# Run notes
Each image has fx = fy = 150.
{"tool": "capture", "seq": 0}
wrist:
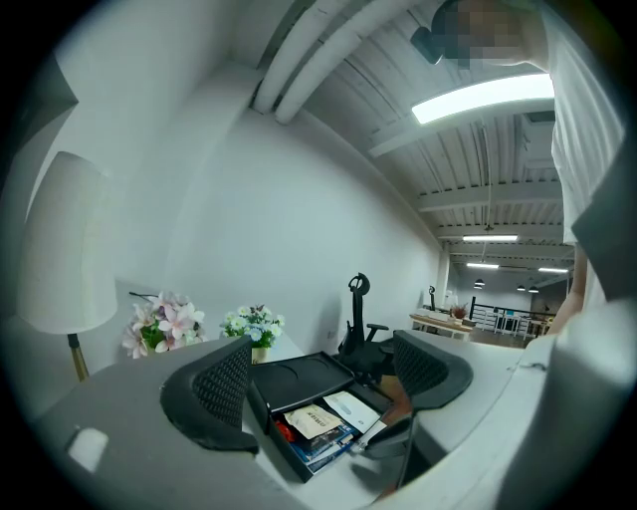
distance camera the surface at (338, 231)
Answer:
155 cm.
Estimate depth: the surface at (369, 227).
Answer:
184 cm.
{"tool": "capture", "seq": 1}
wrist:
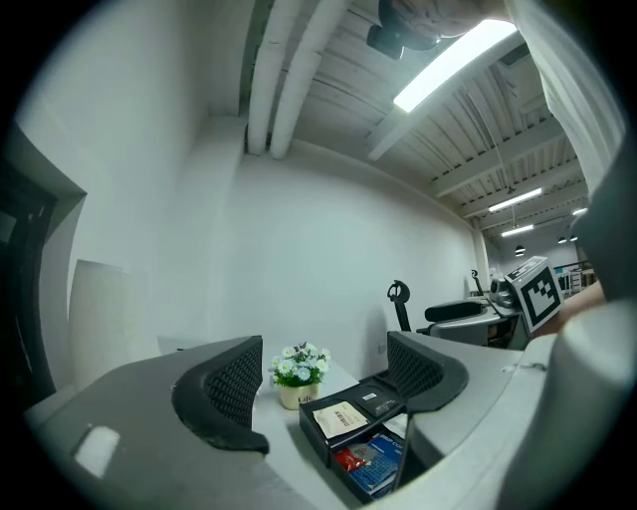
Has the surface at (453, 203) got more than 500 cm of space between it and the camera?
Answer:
No.
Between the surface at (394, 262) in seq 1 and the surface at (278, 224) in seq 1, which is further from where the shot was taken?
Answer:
The surface at (394, 262) in seq 1.
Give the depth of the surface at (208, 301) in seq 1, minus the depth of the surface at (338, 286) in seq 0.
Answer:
-84 cm.
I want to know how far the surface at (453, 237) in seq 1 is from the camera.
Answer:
246 cm.
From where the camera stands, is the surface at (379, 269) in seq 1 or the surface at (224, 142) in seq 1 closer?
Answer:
The surface at (224, 142) in seq 1.
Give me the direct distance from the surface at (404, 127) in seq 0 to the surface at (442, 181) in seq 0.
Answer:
137 cm.
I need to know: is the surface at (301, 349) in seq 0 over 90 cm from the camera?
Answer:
Yes.
